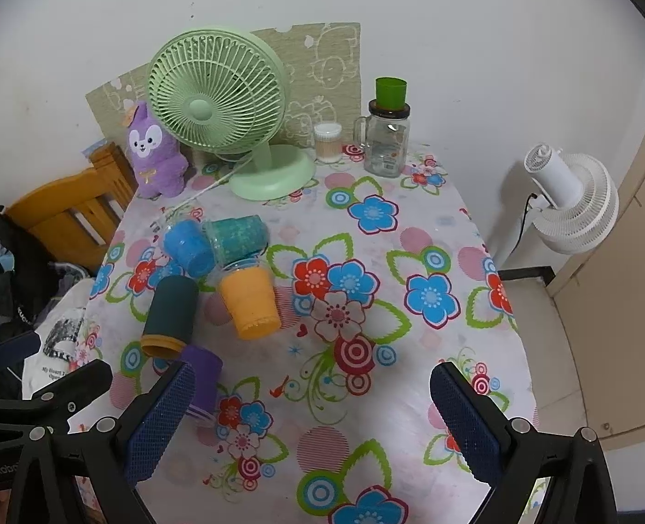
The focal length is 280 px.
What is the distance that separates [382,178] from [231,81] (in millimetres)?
335

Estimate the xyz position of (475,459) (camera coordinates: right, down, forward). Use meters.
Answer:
(0.050, 0.061, 0.063)

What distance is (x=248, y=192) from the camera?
0.509 m

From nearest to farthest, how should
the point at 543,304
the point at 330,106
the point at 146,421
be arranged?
the point at 146,421 → the point at 330,106 → the point at 543,304

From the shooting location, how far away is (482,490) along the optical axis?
20.7 cm

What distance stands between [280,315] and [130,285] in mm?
287

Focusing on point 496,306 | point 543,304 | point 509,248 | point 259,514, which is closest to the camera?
point 259,514

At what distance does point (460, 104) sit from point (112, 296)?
819 millimetres

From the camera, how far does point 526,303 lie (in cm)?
110.8

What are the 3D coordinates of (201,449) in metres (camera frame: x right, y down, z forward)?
(-0.144, 0.221, 0.261)

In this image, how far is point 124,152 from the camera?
538mm

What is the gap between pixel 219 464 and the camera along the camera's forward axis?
250 millimetres

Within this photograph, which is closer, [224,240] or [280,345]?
[280,345]

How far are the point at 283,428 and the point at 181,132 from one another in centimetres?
42.9

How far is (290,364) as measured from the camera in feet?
1.068

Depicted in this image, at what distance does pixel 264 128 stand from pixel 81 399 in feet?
1.258

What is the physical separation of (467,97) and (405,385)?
61.2 cm

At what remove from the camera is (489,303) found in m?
0.353

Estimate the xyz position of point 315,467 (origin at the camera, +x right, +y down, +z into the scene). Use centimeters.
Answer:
(-0.6, 22.2, 25.0)

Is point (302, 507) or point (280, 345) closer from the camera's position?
point (302, 507)

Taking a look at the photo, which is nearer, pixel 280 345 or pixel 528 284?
pixel 280 345

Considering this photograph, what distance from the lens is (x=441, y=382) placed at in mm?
98

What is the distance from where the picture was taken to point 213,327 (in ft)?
1.180
